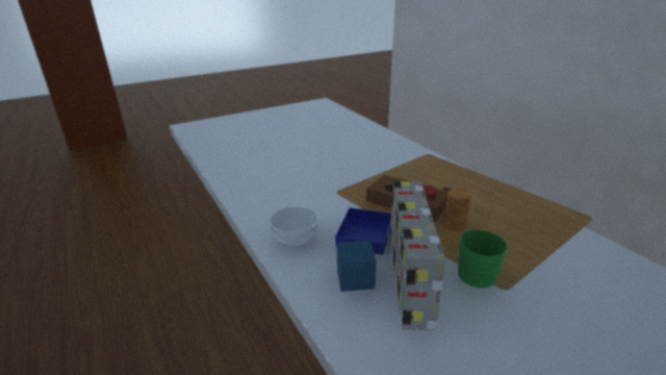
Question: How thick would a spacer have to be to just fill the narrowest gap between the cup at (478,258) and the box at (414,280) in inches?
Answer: approx. 1.9 inches

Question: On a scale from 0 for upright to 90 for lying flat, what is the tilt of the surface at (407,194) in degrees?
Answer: approx. 90 degrees

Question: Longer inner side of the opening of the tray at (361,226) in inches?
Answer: approx. 3.6 inches

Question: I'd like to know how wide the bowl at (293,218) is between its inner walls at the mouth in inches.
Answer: approx. 3.1 inches

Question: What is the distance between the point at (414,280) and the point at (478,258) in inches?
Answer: approx. 5.2 inches

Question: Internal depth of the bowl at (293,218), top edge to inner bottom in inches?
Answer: approx. 1.6 inches

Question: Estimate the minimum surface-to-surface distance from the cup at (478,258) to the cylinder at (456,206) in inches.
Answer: approx. 3.3 inches

